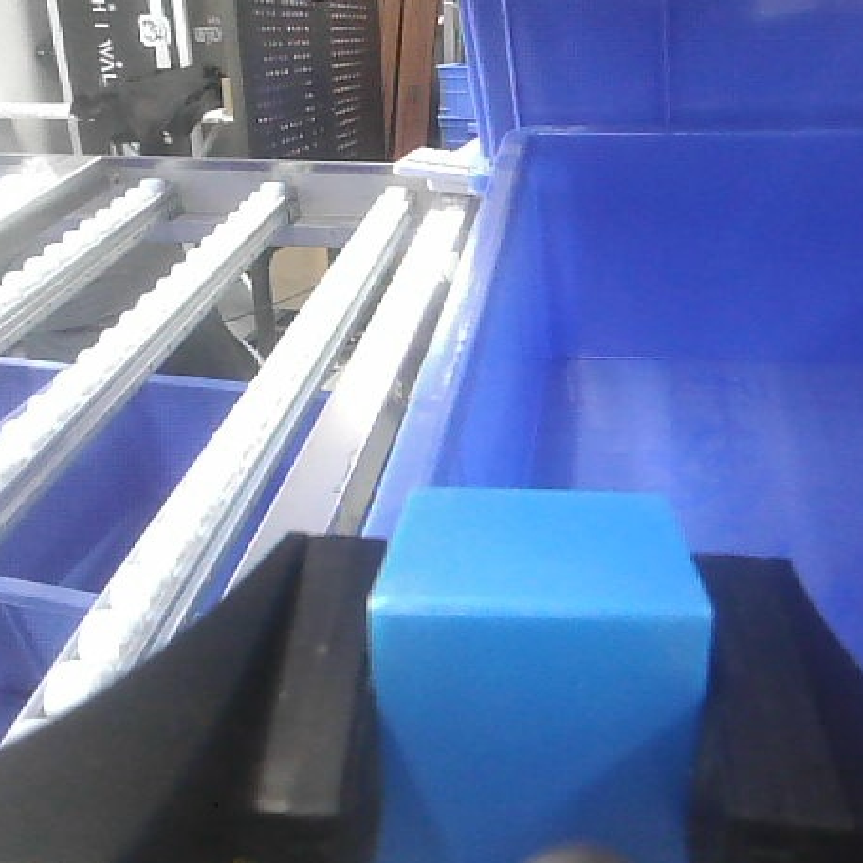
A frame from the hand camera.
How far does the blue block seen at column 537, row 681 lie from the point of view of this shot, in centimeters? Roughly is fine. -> About 9 centimeters.
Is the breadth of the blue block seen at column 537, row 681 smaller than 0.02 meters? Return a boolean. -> False
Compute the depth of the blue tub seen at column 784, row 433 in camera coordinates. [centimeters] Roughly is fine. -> It's 59 centimeters away.
